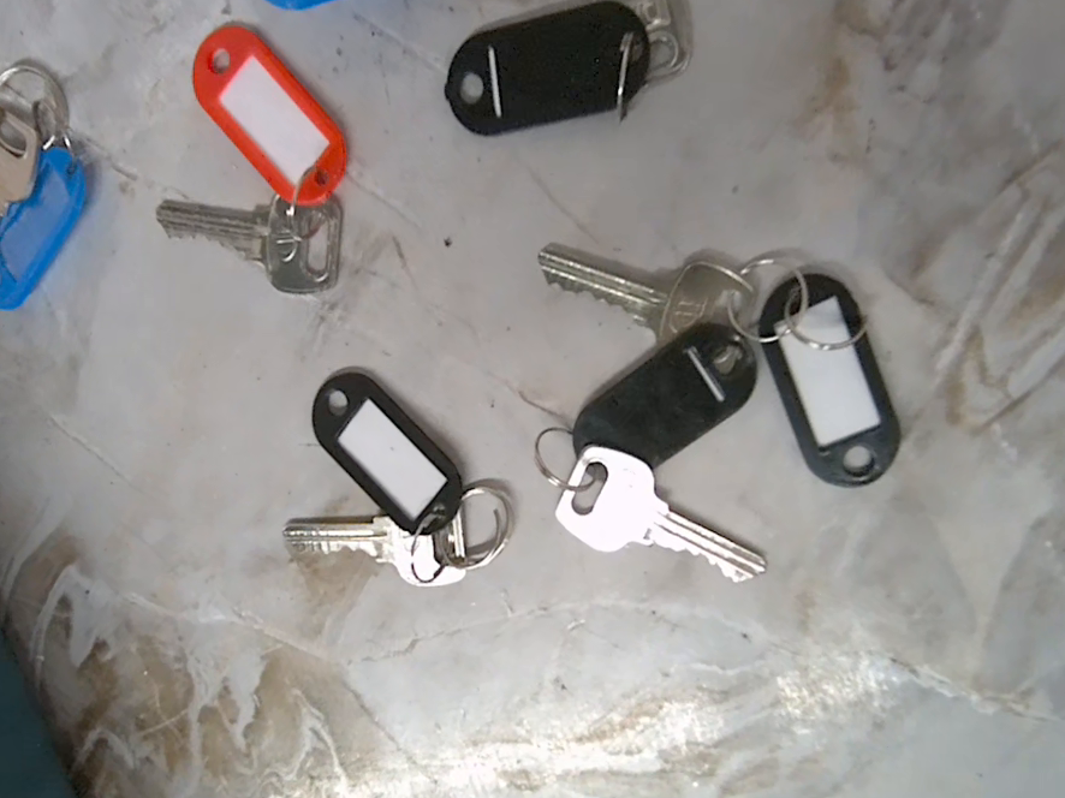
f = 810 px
**If you walked around to the far side and faced the camera, would the black-tagged key located at (654, 411) be on your right or left relative to the orange-red tag located at (253, 95)?
a: right
b: left**
b

**Trimming the image upward from its lower edge, which of the orange-red tag located at (253, 95) or the black-tagged key located at (654, 411) is the first to be trimmed off?
a: the orange-red tag
b: the black-tagged key**
b

**Trimming the picture strip by strip from its top, does the orange-red tag located at (253, 95) survive longer than the black-tagged key located at (654, 411)?
a: yes
b: no**
b

**Mirror this picture across its vertical midline: is the orange-red tag located at (253, 95) now right or left of centre?
a: left
b: right**
b

